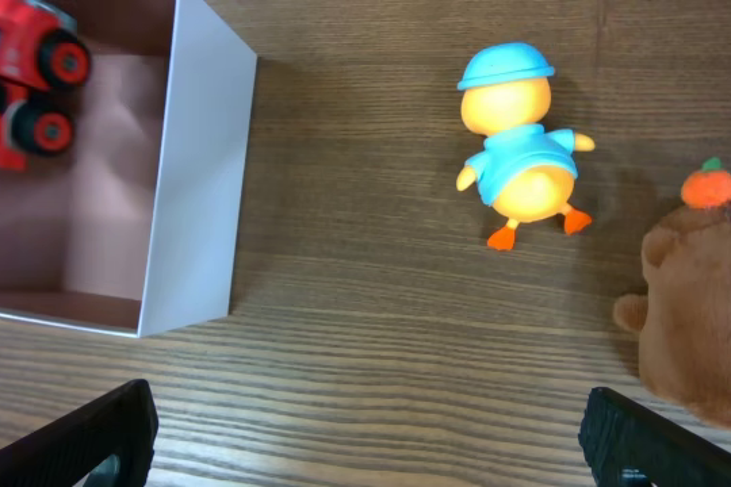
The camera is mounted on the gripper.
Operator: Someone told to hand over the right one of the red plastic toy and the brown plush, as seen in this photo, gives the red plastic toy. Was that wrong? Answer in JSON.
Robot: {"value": "yes"}
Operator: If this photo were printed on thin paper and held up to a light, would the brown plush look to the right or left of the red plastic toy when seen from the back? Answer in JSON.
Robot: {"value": "left"}
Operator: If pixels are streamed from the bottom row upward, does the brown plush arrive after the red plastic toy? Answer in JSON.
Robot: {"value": "no"}
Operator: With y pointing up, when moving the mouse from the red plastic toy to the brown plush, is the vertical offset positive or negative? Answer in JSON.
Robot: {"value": "negative"}
